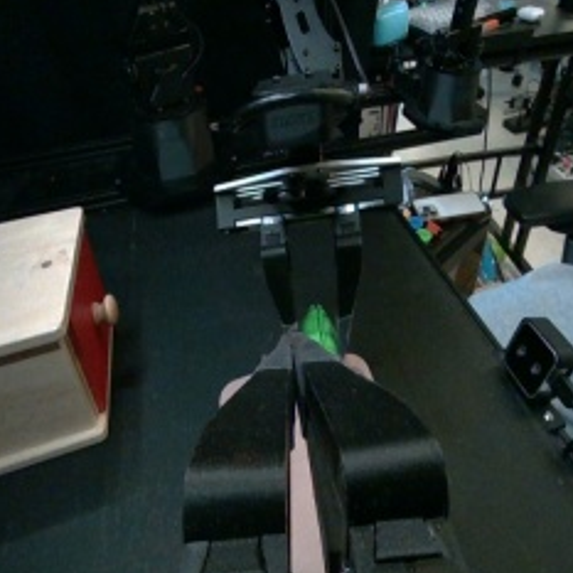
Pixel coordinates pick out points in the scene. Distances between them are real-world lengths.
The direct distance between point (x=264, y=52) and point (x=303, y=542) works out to 25.4 inches.
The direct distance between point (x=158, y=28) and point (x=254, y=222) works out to 13.6 inches.
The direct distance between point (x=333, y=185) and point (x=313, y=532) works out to 7.3 inches.
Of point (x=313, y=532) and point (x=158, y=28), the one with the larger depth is point (x=158, y=28).
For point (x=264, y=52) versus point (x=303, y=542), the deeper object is point (x=264, y=52).
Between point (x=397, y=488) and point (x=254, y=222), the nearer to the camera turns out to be point (x=397, y=488).
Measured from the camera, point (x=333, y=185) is 10.7 inches away.
